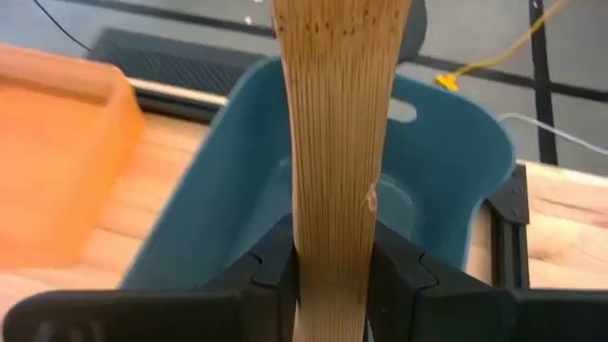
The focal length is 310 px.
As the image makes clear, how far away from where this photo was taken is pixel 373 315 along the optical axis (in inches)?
3.31

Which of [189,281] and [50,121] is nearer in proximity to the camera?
[189,281]

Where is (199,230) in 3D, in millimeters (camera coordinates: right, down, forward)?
(-68, 39, 208)

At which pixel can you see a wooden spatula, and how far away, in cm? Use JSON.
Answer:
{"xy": [337, 142], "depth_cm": 6.7}

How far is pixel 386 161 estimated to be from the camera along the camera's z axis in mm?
289

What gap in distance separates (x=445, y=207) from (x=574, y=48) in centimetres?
188.0

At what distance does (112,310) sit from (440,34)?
182.3 cm

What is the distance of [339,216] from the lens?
0.074 metres

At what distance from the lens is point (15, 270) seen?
0.887ft

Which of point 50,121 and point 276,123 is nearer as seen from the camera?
point 276,123

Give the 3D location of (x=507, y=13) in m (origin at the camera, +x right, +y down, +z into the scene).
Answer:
(1.094, -0.841, 1.609)

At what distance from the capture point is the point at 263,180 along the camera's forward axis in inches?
11.38

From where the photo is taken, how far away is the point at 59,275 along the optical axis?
0.269m

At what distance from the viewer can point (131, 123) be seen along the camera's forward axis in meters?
0.304

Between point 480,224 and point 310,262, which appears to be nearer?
point 310,262

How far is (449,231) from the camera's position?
23.3 centimetres

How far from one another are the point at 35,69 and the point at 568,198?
21.95 inches

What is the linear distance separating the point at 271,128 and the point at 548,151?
146.9cm
